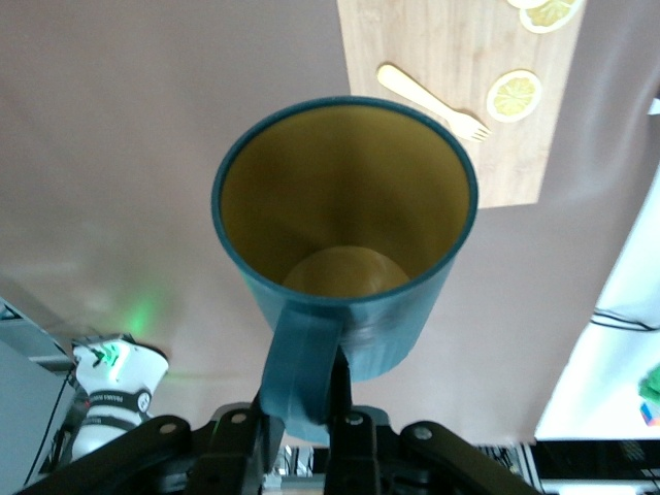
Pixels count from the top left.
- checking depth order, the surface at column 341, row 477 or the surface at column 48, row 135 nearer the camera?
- The surface at column 341, row 477
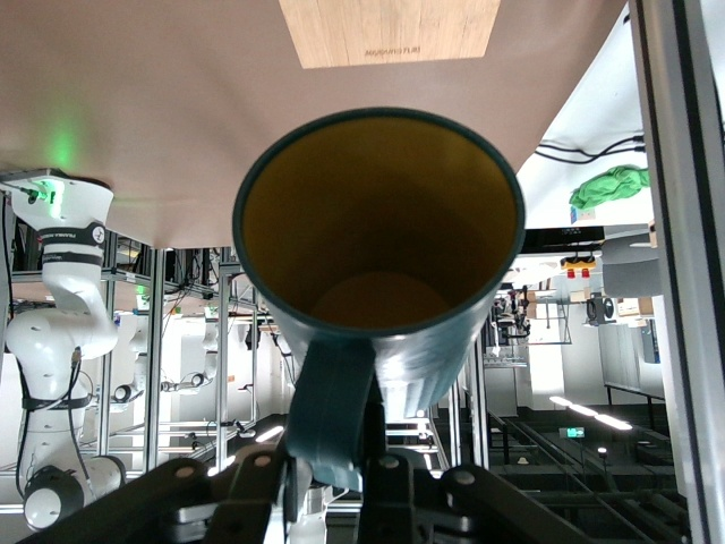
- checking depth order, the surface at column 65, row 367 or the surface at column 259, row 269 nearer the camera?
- The surface at column 259, row 269
